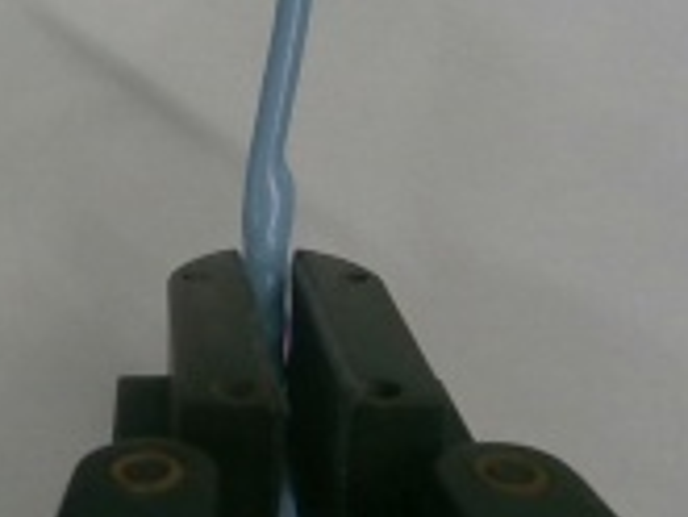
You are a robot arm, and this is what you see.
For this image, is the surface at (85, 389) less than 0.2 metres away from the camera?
Yes
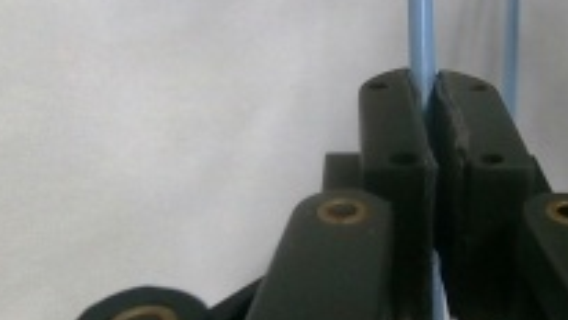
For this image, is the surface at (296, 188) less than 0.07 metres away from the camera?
No
